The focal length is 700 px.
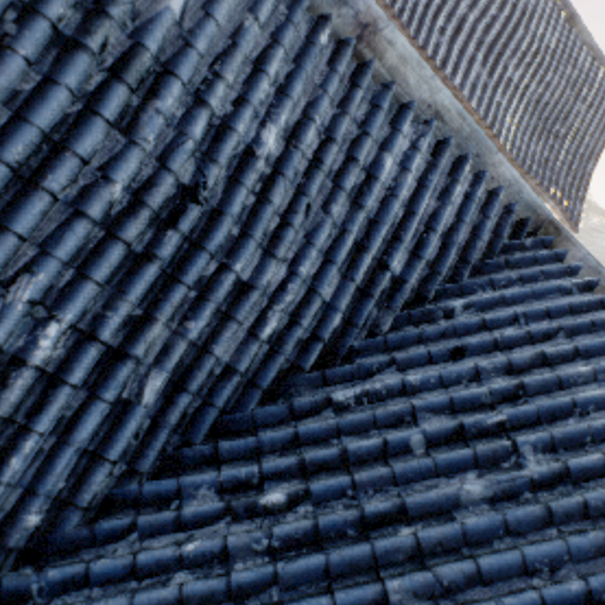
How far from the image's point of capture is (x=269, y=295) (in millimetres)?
3745

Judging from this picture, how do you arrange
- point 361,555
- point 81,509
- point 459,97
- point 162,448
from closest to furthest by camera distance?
1. point 361,555
2. point 81,509
3. point 162,448
4. point 459,97

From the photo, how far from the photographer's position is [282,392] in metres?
3.85

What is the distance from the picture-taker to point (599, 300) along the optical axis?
415cm

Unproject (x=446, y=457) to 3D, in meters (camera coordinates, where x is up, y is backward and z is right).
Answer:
(-0.73, -3.32, 0.70)

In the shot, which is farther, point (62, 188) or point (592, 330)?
point (592, 330)

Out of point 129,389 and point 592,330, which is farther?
point 592,330

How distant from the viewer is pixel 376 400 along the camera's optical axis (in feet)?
12.2

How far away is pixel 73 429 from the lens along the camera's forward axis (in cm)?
320

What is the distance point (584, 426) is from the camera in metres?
3.38

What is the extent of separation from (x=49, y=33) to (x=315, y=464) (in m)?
2.26

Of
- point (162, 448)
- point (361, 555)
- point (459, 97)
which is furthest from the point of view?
point (459, 97)

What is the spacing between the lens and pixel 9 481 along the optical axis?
3031 millimetres

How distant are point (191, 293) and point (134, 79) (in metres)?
1.03

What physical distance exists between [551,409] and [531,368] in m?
0.34

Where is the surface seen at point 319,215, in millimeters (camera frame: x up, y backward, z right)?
(494, -3860, 110)

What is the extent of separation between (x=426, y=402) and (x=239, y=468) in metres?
1.00

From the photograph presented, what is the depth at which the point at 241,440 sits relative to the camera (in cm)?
357

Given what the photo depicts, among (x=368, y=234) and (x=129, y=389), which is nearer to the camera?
(x=129, y=389)

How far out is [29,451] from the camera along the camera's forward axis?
10.1 feet

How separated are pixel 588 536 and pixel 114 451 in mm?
2117

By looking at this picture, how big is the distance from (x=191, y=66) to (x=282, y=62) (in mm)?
583

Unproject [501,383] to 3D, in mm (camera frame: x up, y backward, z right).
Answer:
(-423, -3683, 1074)
